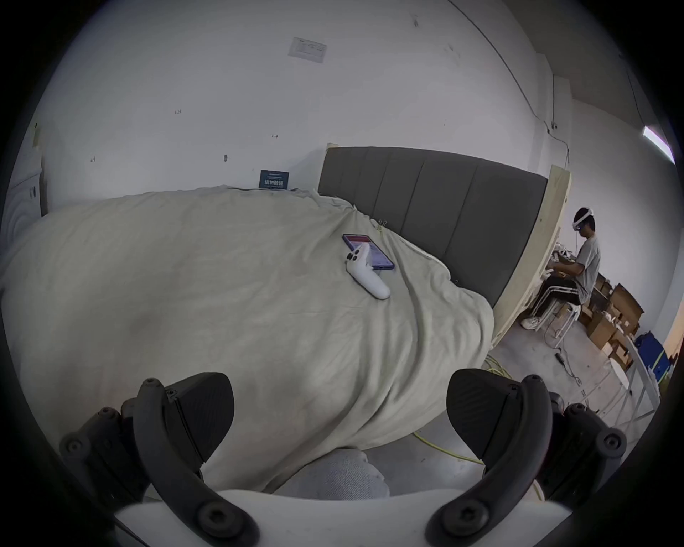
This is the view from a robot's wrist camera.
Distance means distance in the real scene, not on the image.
Give an estimate of the distance between the spot at pixel <333, 160> and the spot at pixel <410, 207>. A rough figure will do. Answer: roughly 0.64 meters
For this image, is the spot at pixel <348, 170> less than 1 meter away from the camera? (yes/no) Answer: Yes.
Checking: how far is the spot at pixel <410, 207> from my camera right now? A rough figure will do. Answer: Around 0.53 meters.
Calculate the distance from the spot at pixel <225, 427> to the spot at pixel <469, 130>. A rough figure will do. Answer: 2.51 meters or so.
Guess how far the spot at pixel <225, 427> is from the lens. A rough figure will do. Answer: 0.06 meters from the camera.
